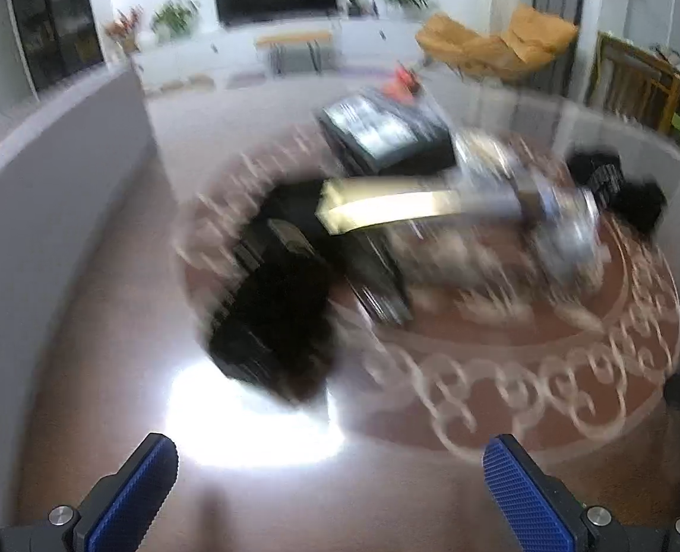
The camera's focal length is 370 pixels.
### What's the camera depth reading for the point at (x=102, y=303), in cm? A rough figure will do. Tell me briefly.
Close to 19 cm.

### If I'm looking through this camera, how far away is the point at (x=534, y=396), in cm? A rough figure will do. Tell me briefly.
Close to 15 cm.

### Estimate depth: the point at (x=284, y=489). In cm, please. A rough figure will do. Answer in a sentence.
I'd say 12 cm.

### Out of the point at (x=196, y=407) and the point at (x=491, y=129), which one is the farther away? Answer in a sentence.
It's the point at (x=491, y=129).

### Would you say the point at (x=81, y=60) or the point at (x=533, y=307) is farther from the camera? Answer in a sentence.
The point at (x=81, y=60) lies farther out.

